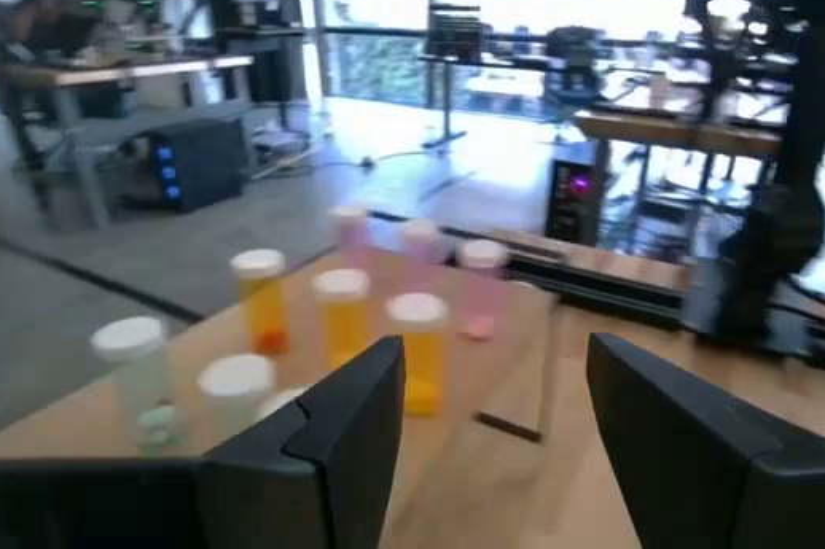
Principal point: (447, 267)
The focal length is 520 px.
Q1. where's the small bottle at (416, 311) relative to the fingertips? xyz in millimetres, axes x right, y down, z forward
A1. [-25, 2, 140]

